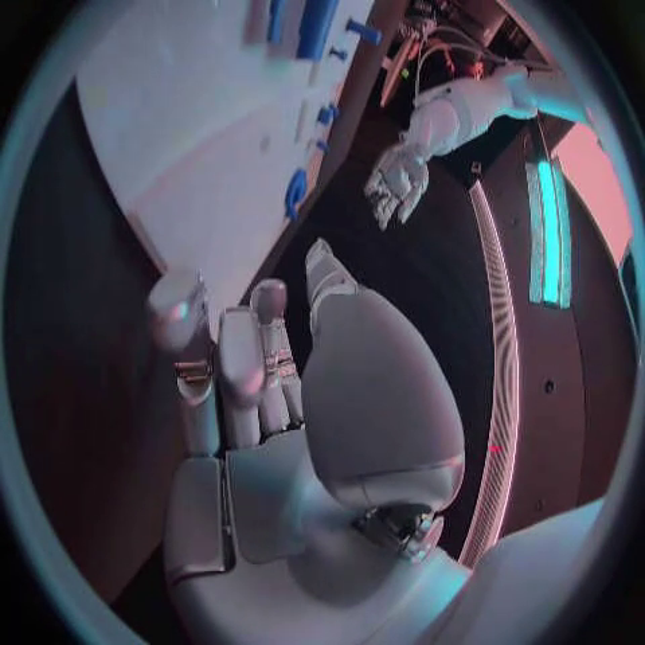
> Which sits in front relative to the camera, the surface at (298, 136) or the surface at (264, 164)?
The surface at (264, 164).
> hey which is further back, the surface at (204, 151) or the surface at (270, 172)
The surface at (270, 172).
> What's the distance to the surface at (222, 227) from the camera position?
149 mm.
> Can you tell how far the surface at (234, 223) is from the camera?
166 mm.
